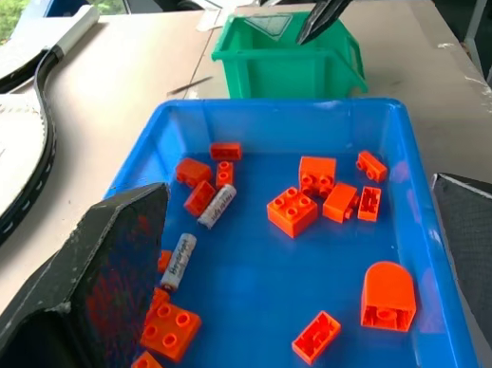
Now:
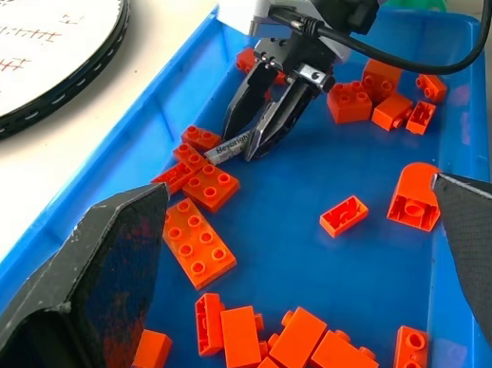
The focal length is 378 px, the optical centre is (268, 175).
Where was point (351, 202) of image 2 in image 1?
[322, 319]
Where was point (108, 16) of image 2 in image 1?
[33, 144]
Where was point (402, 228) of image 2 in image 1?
[378, 334]
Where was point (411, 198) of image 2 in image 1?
[381, 306]
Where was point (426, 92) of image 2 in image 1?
[369, 174]
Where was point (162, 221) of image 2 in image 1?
on the gripper
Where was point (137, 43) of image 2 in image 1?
[67, 168]
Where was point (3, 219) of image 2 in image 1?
out of view
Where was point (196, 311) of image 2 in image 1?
out of view
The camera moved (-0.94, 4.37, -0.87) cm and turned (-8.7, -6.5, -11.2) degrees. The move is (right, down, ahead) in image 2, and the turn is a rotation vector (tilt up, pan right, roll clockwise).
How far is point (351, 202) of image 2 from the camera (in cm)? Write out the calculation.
Same point in image 1: (322, 319)
Lens distortion: small
Without the rotation = (322, 319) rotated by (8.7, 6.5, 11.2) degrees = (340, 270)
Parallax in y = 270 − 202 = 68 px
Pixels from centre = 270 − 175 = 95 px
Depth = (focal length × move down − pixels from centre × move ahead) / parallax = (378 × 4.37 − 95 × (-0.87)) / 68 = (1651.86 − (-82.65)) / 68 = 1734.51 / 68 = 25.5 cm
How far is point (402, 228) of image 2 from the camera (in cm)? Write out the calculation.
Same point in image 1: (378, 334)
Lens distortion: small
Without the rotation = (378, 334) rotated by (8.7, 6.5, 11.2) degrees = (391, 296)
Parallax in y = 296 − 228 = 68 px
Pixels from centre = 296 − 175 = 121 px
Depth = (focal length × move down − pixels from centre × move ahead) / parallax = (378 × 4.37 − 121 × (-0.87)) / 68 = (1651.86 − (-105.27)) / 68 = 1757.13 / 68 = 25.8 cm
